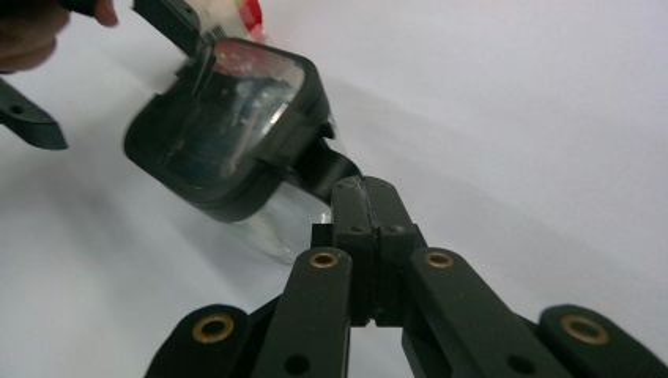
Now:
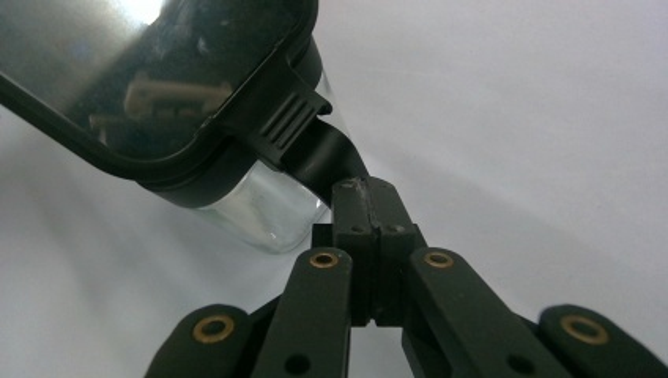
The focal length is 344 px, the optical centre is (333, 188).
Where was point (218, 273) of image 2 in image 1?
[234, 280]
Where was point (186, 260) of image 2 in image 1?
[206, 268]
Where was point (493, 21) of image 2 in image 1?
[476, 65]
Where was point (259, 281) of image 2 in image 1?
[270, 287]
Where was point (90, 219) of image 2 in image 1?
[119, 231]
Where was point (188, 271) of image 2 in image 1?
[207, 278]
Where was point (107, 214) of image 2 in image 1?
[135, 227]
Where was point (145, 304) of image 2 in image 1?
[169, 307]
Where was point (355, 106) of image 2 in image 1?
[356, 136]
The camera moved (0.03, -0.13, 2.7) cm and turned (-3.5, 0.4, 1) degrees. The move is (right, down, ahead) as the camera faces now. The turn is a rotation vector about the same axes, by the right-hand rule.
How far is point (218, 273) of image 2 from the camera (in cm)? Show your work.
In image 1: (234, 280)
Lens distortion: small
Corrected for the turn = (234, 280) rotated by (3.5, -0.4, -1) degrees = (234, 260)
Parallax in x = 234 - 218 = 16 px
Pixels from centre = 234 - 333 = -99 px
Depth = (focal length * move right - pixels from centre * move ahead) / parallax = (344 * 0.03 - (-99) * 2.7) / 16 = (10.32 - (-267.3)) / 16 = 277.62 / 16 = 17.4 cm
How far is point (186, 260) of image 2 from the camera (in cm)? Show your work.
In image 1: (206, 268)
Lens distortion: small
Corrected for the turn = (206, 268) rotated by (3.5, -0.4, -1) degrees = (206, 249)
Parallax in x = 206 - 186 = 20 px
Pixels from centre = 206 - 333 = -127 px
Depth = (focal length * move right - pixels from centre * move ahead) / parallax = (344 * 0.03 - (-127) * 2.7) / 20 = (10.32 - (-342.9)) / 20 = 353.22 / 20 = 17.7 cm
